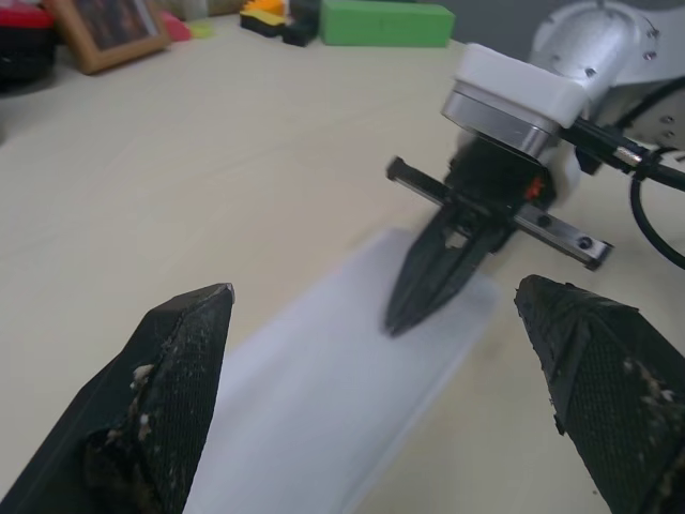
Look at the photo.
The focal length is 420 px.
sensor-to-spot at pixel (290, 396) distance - 21.0 cm
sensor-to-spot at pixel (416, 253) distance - 23.2 cm
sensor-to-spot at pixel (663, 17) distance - 19.3 cm
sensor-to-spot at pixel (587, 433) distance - 7.5 cm
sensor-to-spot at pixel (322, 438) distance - 19.7 cm
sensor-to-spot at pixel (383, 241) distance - 29.6 cm
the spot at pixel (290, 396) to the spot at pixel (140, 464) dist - 15.7 cm
